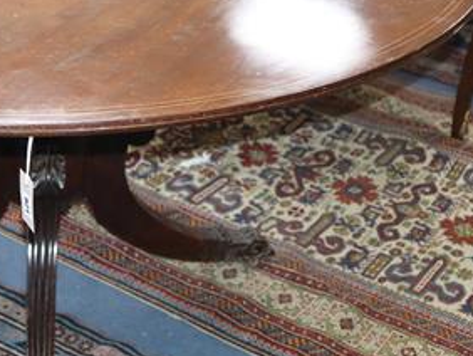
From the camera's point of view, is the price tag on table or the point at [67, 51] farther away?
The price tag on table
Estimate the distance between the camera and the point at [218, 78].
1.85m
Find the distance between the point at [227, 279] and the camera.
2.68m
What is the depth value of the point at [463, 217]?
2.84m
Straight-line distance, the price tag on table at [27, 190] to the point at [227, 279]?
0.61m
